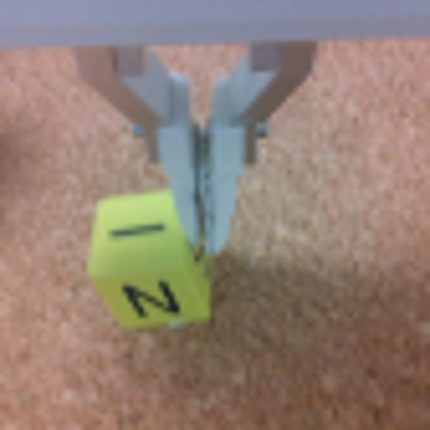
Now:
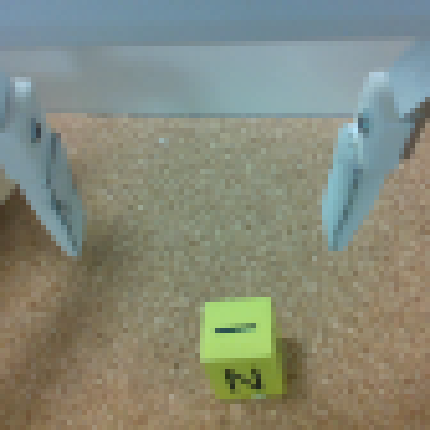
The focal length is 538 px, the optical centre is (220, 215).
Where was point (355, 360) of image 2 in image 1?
[305, 274]
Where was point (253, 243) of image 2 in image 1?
hidden
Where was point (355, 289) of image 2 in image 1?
[311, 186]
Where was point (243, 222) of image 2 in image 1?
hidden
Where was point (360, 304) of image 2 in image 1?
[317, 204]
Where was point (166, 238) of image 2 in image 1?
[79, 133]
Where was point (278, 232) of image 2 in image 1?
hidden
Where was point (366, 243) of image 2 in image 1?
[327, 130]
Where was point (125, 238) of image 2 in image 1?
[28, 134]
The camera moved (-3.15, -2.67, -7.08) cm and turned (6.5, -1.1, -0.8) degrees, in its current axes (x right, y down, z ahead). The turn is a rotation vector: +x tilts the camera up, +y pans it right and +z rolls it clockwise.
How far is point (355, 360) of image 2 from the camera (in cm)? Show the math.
Match in image 1: (305, 274)
Lens distortion: small
Without the rotation = (305, 274) rotated by (-6.5, 1.1, 0.8) degrees = (316, 338)
Disparity in x = 316 - 355 = -39 px
Pixels from centre = 316 - 220 = 96 px
Depth = (focal length · move right - pixels from centre · move ahead) / disparity = (538 · (-3.15) - 96 · (-7.08)) / (-39) = (-1694.7 - (-679.68)) / (-39) = -1015.02 / (-39) = 26.0 cm
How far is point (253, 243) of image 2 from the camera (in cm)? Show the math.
Match in image 1: hidden, so can't triangulate
Estimated depth ≈ 33.6 cm
